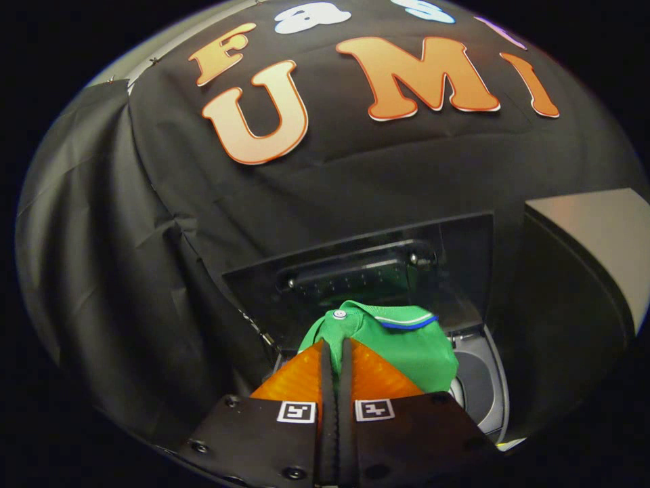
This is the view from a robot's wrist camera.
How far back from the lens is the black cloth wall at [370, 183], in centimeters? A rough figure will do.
53

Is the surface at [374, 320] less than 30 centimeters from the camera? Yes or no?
yes

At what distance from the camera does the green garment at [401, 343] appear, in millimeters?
138

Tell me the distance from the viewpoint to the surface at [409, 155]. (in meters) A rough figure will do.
0.47

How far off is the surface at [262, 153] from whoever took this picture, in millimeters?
531

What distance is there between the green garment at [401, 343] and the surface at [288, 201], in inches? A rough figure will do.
21

